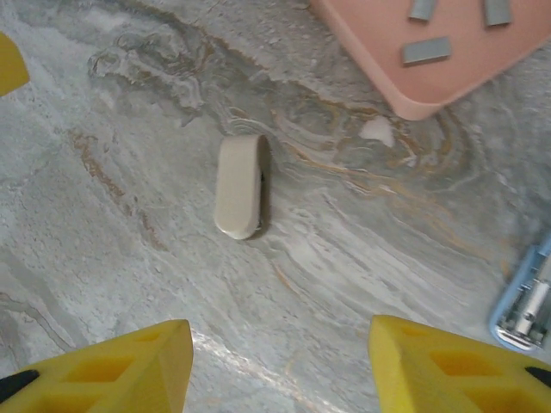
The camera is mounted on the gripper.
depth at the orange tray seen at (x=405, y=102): 17.6 centimeters
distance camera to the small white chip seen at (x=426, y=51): 20.4 centimeters
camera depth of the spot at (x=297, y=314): 21.4 centimeters
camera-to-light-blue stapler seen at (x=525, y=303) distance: 17.9 centimeters
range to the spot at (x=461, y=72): 20.5 centimeters
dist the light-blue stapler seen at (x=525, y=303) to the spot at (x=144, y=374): 19.7 centimeters
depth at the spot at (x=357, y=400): 20.2 centimeters
